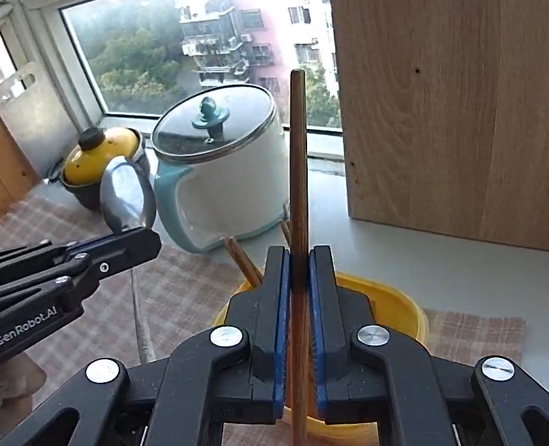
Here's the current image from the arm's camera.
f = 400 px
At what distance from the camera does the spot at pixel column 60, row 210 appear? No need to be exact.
0.69 m

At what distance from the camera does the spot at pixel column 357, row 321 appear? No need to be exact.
0.09 m

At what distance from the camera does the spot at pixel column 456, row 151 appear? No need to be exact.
0.39 m

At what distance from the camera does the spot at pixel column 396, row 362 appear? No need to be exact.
0.07 m

